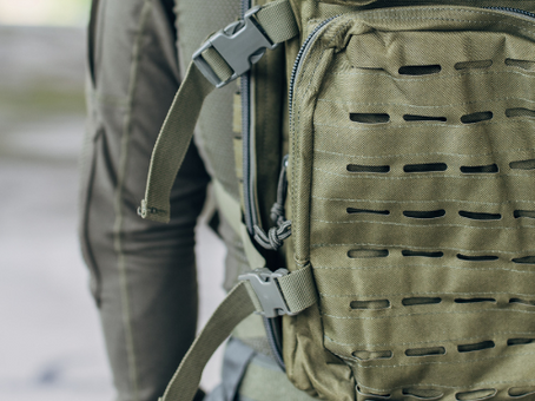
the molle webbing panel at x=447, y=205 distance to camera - 78 cm
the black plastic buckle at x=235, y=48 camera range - 79 cm
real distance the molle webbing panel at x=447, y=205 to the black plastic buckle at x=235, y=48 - 19 cm
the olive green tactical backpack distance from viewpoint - 76 cm
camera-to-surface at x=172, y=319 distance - 98 cm
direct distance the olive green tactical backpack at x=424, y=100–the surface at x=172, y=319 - 35 cm
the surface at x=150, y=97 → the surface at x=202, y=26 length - 10 cm
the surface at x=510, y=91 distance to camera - 78 cm
